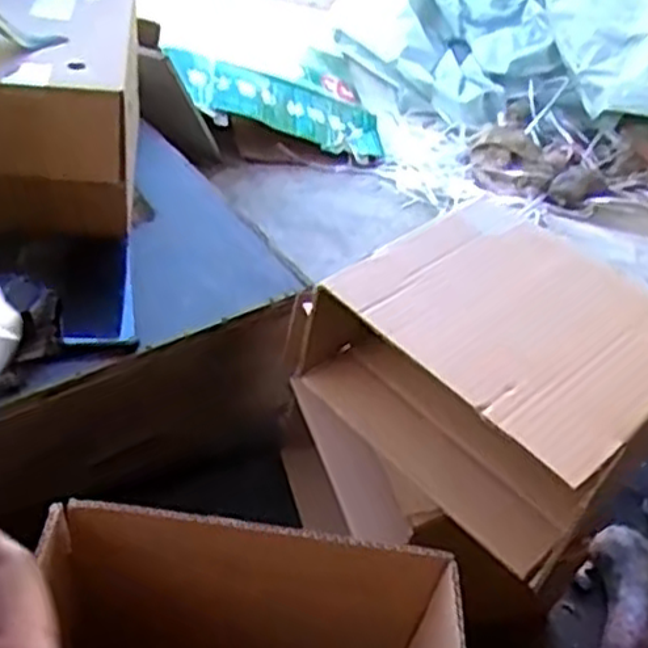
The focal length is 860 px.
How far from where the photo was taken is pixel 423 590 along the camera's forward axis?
62.1 cm

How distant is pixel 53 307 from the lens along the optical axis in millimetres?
877

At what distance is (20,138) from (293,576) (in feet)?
2.25

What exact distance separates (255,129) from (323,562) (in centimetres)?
122.3

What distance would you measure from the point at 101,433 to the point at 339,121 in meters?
0.94

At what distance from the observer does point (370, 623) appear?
669 millimetres

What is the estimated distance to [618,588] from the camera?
94.2 cm

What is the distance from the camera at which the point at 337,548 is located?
585 millimetres

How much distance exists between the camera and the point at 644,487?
113.9cm

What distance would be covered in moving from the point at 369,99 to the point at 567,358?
128.1 centimetres

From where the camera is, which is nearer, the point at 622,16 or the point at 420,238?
the point at 420,238

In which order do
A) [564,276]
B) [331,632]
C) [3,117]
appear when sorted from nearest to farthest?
[331,632], [564,276], [3,117]

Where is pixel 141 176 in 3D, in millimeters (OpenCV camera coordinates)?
(-244, -197, 1130)

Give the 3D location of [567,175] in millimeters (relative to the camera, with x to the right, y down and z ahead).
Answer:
(475, -292, 1664)

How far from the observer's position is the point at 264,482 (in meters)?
1.07

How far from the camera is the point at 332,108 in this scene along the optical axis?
5.551 feet

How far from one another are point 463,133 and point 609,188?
305 mm

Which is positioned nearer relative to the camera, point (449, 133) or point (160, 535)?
point (160, 535)

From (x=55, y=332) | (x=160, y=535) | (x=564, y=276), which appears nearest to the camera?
(x=160, y=535)

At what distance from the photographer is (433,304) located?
2.377 feet

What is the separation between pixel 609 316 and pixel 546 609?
1.195 ft

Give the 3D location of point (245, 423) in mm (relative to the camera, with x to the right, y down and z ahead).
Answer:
(-97, 121, 1070)

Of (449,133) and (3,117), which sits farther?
(449,133)
